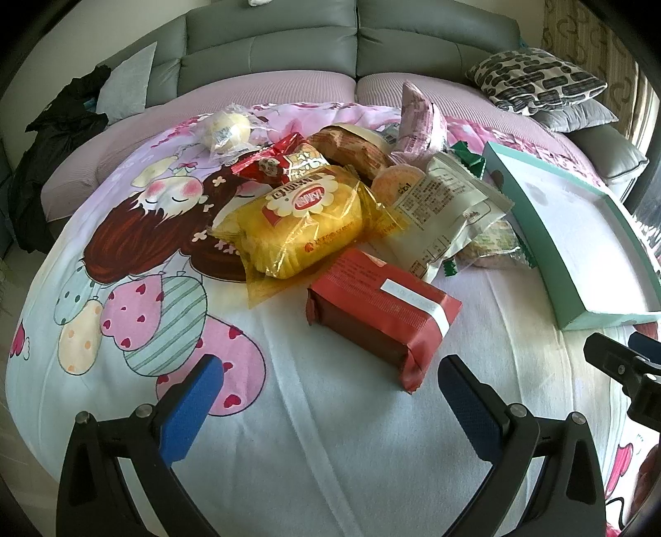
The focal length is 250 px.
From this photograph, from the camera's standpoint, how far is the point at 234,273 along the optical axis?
6.18 inches

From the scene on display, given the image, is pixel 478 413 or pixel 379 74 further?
pixel 379 74

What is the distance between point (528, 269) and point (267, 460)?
0.22 m

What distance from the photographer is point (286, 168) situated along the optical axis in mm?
157

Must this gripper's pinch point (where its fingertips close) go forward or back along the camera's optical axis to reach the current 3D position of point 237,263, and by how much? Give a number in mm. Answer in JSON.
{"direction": "forward", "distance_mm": 31}

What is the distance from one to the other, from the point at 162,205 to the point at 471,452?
1.004 feet

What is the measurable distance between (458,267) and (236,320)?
5.67 inches

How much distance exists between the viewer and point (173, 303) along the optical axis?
0.468 ft

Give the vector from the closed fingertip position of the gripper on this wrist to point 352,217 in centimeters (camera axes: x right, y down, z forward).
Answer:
(1.3, -7.3, 0.9)

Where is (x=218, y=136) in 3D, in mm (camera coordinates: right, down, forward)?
(-114, -153, 211)

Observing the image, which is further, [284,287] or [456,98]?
[456,98]

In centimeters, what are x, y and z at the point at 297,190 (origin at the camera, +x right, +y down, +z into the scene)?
(-1.7, -5.1, 13.0)

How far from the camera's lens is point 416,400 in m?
0.11

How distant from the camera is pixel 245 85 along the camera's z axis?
1.758ft

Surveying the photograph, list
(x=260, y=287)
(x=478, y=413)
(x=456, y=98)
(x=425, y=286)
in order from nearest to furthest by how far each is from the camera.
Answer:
1. (x=478, y=413)
2. (x=425, y=286)
3. (x=260, y=287)
4. (x=456, y=98)

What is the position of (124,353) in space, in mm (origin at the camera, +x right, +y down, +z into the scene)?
(-133, 45, 120)

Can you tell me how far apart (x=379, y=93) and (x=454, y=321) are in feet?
1.83

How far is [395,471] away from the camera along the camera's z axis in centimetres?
9.2

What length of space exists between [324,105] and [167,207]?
308 mm

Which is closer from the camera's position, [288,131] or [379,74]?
[288,131]

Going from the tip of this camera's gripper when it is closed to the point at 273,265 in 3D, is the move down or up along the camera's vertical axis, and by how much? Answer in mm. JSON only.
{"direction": "up", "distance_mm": 45}

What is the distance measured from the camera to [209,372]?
0.309ft

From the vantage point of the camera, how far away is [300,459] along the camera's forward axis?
97 mm

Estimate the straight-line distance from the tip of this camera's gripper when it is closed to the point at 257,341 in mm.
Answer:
39

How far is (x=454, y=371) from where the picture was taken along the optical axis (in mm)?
89

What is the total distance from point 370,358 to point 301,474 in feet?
0.23

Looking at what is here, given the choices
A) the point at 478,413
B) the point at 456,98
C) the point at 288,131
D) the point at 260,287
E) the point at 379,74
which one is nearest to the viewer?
the point at 478,413
